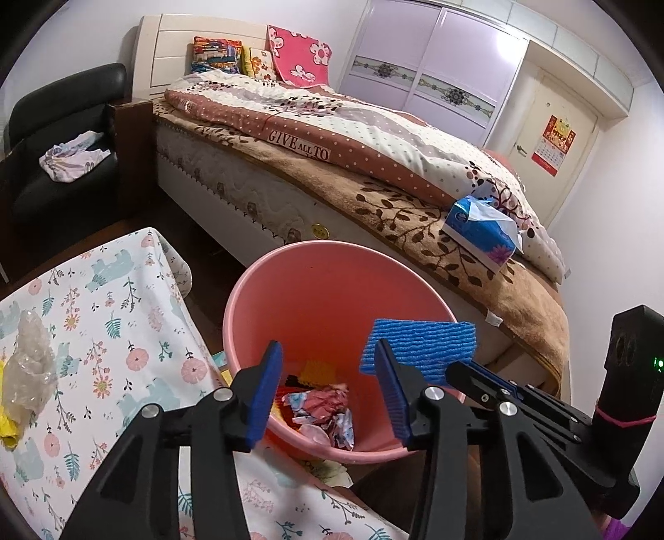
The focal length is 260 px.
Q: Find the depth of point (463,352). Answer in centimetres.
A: 16.8 cm
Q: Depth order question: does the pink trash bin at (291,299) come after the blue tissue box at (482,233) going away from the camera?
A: No
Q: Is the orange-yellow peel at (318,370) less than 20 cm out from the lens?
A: No
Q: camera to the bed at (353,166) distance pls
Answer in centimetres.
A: 50.2 cm
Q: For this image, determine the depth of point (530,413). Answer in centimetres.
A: 9.2 cm
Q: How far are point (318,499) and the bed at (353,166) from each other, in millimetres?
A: 545 mm
